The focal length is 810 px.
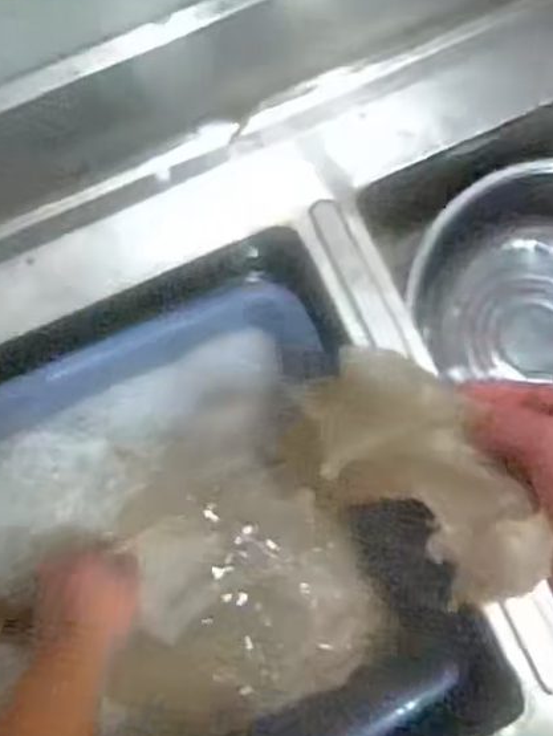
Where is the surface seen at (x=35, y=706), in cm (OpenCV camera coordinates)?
(-20.3, 28.3, 67.1)

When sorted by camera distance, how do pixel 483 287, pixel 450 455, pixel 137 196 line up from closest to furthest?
1. pixel 450 455
2. pixel 137 196
3. pixel 483 287

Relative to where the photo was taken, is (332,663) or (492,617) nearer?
(492,617)

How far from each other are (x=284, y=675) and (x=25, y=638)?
0.740 feet

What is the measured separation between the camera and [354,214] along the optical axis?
65.5 centimetres

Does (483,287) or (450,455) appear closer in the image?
(450,455)

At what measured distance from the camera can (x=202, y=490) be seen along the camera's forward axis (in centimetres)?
75.0

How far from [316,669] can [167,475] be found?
21.1 centimetres

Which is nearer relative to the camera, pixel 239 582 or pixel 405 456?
pixel 405 456

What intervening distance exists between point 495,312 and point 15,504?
526 mm

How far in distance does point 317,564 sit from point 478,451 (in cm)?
34.4

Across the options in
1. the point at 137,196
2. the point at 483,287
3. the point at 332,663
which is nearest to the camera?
the point at 137,196

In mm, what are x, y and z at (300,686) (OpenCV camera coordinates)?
(19, 273, 711)

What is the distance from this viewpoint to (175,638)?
721 millimetres

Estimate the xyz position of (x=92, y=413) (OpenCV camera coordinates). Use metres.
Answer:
(-0.170, 0.041, 0.734)

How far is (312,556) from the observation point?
0.74 m

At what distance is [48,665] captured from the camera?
68.6cm

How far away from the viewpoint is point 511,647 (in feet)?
2.07

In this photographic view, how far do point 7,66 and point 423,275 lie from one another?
429 millimetres

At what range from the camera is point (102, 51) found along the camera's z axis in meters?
0.50

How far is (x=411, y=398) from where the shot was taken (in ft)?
1.65

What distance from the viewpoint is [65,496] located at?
725 millimetres

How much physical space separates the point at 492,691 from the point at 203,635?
0.801 feet
